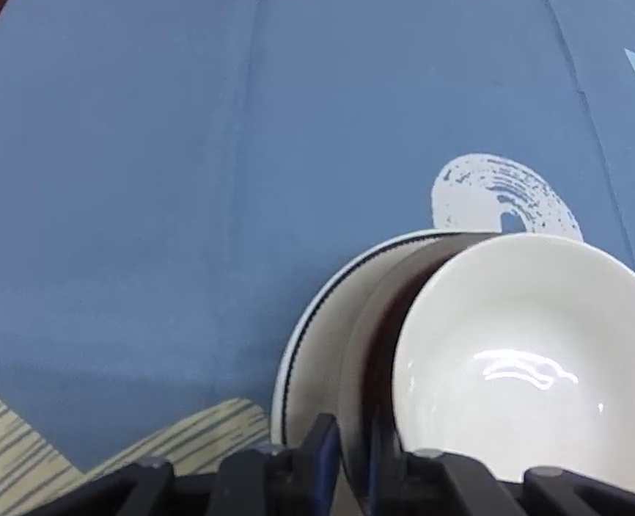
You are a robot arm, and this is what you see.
Question: Where in the image can you see a blue printed counter?
Answer: (241, 187)

Question: Is the surface at (91, 261) less than 4 inches away from where the picture was taken? True or false?
Answer: false

Question: What's the depth to the surface at (588, 423)? Tell me briefly.
Answer: The camera is separated from the surface at (588, 423) by 6.7 inches.

